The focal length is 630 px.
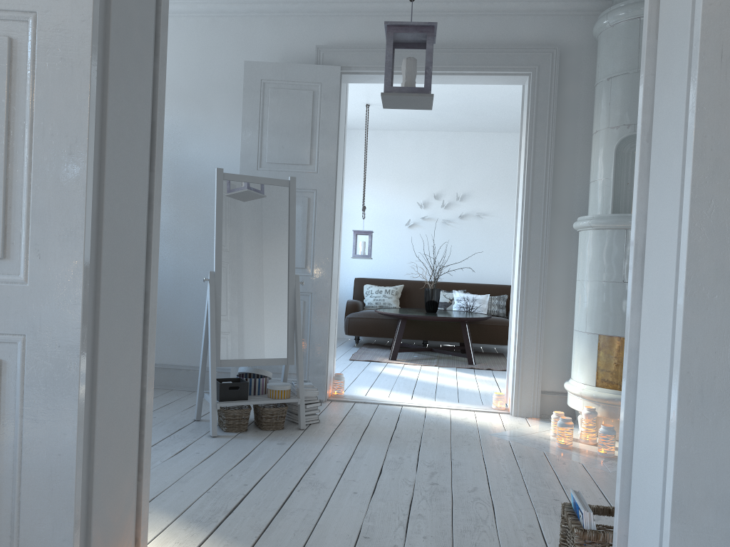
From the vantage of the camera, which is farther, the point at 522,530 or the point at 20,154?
the point at 522,530

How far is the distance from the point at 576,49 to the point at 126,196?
11.8 ft

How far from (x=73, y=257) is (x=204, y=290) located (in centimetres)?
325

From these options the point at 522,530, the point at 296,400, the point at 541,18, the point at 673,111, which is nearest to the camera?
the point at 673,111

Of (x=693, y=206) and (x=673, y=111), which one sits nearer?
(x=693, y=206)

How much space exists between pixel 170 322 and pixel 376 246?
4.18 metres

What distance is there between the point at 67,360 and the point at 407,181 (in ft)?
23.7

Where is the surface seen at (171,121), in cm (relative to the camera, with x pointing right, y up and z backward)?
(-142, 120, -463)

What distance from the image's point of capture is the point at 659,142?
1.47 metres

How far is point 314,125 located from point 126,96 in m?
2.90

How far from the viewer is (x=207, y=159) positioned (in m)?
4.60

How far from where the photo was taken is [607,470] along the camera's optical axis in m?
3.17

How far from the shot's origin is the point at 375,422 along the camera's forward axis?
3.93m

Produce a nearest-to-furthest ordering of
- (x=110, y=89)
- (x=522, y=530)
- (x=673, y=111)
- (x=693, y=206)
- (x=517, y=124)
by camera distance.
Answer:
(x=693, y=206), (x=673, y=111), (x=110, y=89), (x=522, y=530), (x=517, y=124)

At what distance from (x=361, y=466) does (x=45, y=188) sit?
6.84 ft

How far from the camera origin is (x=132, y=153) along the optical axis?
1.61 m

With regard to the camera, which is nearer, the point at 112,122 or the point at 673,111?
the point at 673,111

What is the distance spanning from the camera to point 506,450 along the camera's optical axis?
3449 mm

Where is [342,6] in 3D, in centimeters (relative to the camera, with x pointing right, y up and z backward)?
(-16, 193, -437)

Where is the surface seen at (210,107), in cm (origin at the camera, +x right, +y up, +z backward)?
(-112, 129, -459)

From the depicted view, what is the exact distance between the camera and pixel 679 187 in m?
1.32

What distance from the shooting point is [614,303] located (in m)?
3.70

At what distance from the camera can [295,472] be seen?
9.57 ft
